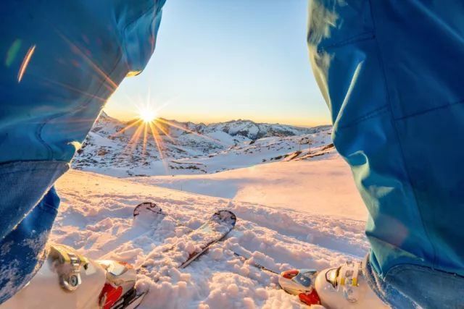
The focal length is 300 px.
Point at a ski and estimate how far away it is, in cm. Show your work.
Pixel: (197, 238)
Edge pixels: (141, 272), (235, 217)
Size in pixels = sqrt((235 - 141)^2 + (272 - 217)^2) = 109 px
Physical size ≈ 60.0 cm
Depth = focal length * physical size / size in pixels = 300 * 60.0 / 109 = 165.1 cm
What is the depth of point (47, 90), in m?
0.948
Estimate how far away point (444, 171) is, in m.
0.948
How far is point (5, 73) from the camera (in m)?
0.917
